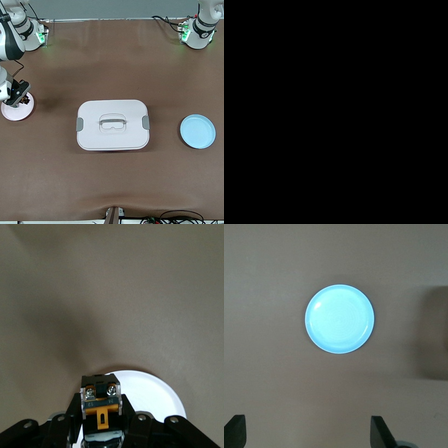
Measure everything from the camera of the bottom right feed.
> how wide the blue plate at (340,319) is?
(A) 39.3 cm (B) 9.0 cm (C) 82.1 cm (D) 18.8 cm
(D) 18.8 cm
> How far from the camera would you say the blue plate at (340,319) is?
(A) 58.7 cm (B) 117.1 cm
(A) 58.7 cm
